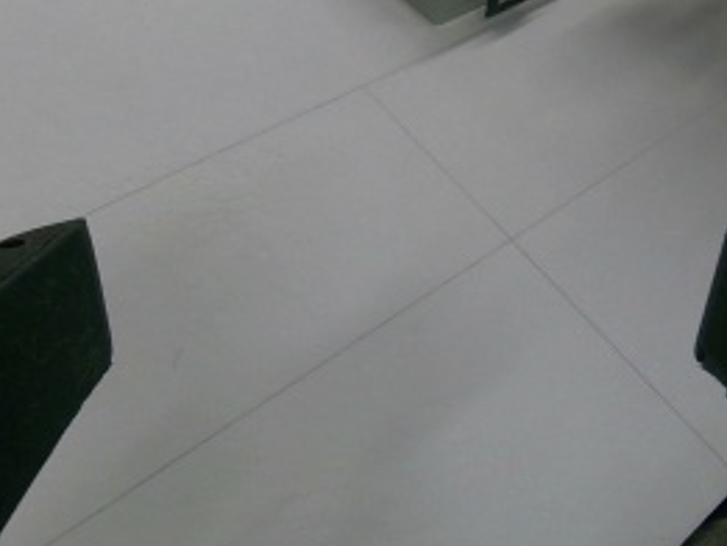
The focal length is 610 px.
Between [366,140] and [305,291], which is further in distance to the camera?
[366,140]

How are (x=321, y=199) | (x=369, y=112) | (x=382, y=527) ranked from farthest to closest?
(x=369, y=112) → (x=321, y=199) → (x=382, y=527)

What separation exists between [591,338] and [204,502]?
0.445 feet

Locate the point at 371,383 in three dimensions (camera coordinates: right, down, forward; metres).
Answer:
(0.003, 0.035, 0.189)

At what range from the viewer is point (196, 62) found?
25.3 centimetres

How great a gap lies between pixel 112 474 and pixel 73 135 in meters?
0.13

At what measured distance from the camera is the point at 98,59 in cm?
24.8

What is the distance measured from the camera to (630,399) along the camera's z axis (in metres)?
0.20

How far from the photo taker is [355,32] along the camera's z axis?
273mm

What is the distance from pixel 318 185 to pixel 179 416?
0.10 m

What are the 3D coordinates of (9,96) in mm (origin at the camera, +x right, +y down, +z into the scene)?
(-137, -68, 233)

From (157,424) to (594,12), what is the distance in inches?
10.74

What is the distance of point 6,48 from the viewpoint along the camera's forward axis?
0.25 m

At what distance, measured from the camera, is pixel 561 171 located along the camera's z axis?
0.799ft

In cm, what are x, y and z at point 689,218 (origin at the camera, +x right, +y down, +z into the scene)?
(12.9, -2.1, 23.9)

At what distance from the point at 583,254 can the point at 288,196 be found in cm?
11.1

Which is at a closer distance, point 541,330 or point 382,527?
point 382,527

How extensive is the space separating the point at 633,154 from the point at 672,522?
14.6 centimetres

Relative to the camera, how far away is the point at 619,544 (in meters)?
0.17

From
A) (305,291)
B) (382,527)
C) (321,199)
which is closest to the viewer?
(382,527)

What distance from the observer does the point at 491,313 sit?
207mm

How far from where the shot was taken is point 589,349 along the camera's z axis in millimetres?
204
